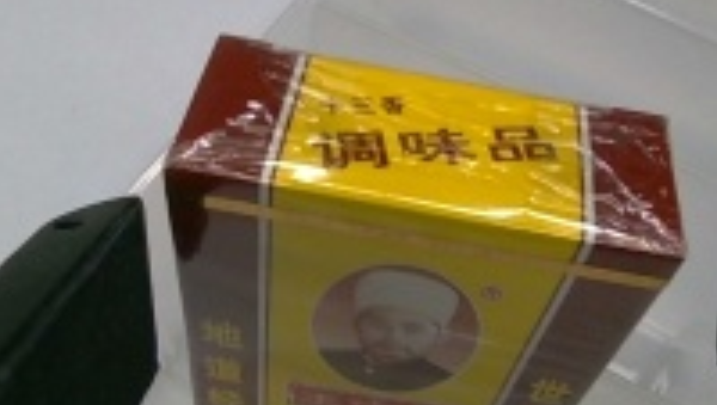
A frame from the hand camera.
Say the depth of the point at (546, 274). Report lengths in centimeters. Number only. 9.3
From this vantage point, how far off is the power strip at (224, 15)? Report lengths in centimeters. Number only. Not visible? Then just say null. null
